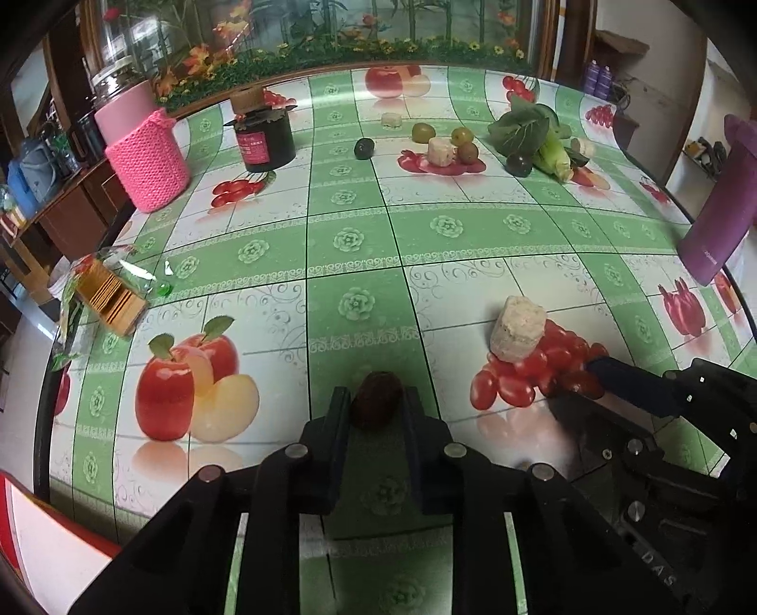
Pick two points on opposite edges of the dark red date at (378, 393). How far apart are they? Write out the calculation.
Actual size ≈ 2.8 cm
Opposite edges: (366, 432), (386, 371)
Size in pixels = √((386 − 366)² + (432 − 371)²) = 64 px
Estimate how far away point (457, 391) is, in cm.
13.0
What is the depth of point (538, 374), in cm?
13.1
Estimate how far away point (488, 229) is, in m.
0.19
